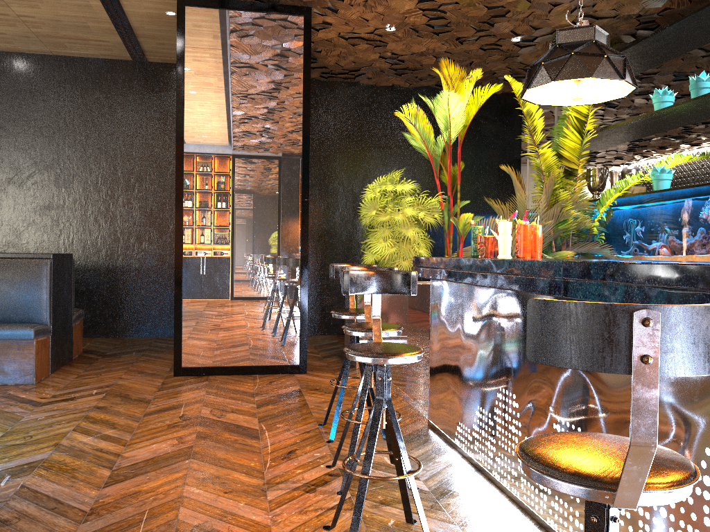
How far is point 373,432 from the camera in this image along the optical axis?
241 centimetres

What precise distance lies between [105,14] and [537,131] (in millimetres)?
4903

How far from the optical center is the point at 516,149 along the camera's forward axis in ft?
30.5

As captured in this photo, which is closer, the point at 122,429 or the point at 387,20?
the point at 122,429

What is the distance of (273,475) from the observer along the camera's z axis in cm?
325

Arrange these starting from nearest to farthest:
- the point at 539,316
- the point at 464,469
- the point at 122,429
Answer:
the point at 539,316, the point at 464,469, the point at 122,429

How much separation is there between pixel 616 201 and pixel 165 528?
5.65m

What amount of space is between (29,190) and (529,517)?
759 cm

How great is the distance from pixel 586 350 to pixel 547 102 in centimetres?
298

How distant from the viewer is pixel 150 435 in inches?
154

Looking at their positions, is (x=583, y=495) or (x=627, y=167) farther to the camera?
(x=627, y=167)

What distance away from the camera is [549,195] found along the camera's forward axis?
6.92 m

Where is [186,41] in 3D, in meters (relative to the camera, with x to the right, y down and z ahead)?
(-1.57, -2.10, 5.74)

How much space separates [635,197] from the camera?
21.6ft

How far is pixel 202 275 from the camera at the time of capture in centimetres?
581

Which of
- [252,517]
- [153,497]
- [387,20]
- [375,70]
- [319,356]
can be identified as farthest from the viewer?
[375,70]

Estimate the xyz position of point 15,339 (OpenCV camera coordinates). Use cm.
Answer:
(-289, 62, 524)

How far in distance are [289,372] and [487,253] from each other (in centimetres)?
294

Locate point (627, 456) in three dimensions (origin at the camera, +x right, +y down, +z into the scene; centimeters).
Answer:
(42, 29, 94)

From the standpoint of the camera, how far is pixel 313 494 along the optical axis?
2994mm

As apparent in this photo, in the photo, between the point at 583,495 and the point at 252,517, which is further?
the point at 252,517

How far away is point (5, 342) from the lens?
529cm

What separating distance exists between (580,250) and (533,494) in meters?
4.64
